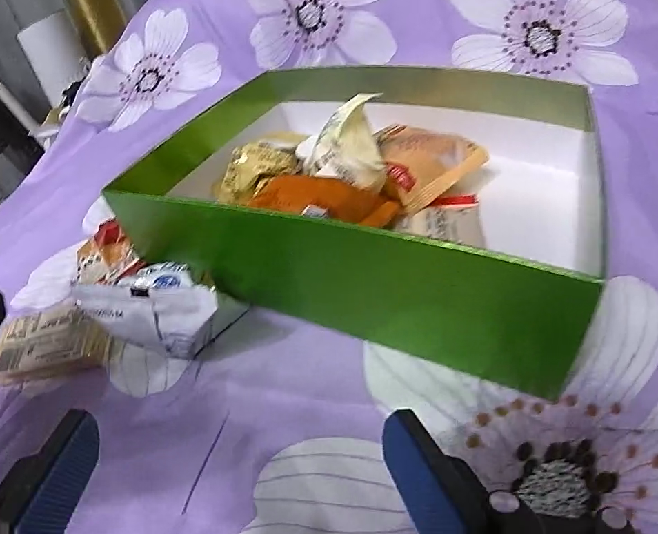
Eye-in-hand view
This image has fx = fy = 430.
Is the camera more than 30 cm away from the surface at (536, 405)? No.
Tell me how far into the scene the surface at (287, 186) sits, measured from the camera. 21.3 cm.
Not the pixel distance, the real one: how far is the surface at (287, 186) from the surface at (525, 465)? 16.9 cm.
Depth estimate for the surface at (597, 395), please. 15.2 cm.
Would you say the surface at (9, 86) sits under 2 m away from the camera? Yes.
